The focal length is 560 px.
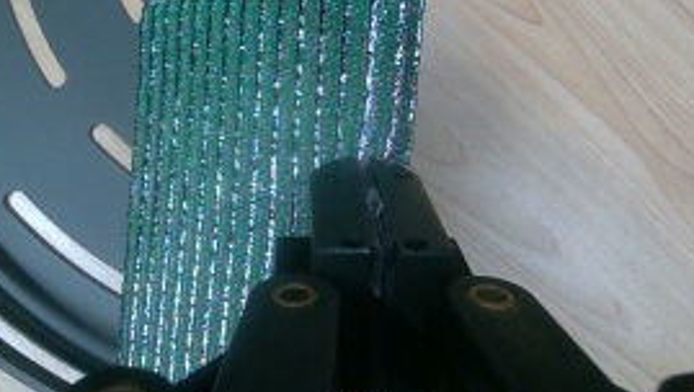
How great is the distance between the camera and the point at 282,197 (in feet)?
0.417

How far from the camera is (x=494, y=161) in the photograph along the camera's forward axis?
8.84 inches

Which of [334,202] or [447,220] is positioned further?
[447,220]

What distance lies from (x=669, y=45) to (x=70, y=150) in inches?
9.54

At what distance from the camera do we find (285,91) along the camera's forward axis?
0.124 metres

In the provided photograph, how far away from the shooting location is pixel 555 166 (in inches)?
8.95

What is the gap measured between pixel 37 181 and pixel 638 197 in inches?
9.18

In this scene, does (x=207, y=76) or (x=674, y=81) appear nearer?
(x=207, y=76)

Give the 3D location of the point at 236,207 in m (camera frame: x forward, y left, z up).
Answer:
(0.136, 0.027, -0.003)

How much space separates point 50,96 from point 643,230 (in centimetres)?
23.7

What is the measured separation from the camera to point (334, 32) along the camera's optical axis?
114mm

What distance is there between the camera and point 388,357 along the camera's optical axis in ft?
0.270

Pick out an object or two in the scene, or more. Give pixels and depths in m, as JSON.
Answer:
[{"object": "sheet", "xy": [274, 117], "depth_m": 0.127}]

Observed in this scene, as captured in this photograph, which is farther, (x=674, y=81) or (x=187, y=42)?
(x=674, y=81)

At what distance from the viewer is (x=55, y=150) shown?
20.4 centimetres

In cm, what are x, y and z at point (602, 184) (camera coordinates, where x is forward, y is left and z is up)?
(22.9, -10.0, 0.5)

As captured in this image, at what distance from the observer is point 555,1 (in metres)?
0.233

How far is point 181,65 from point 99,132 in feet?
0.259
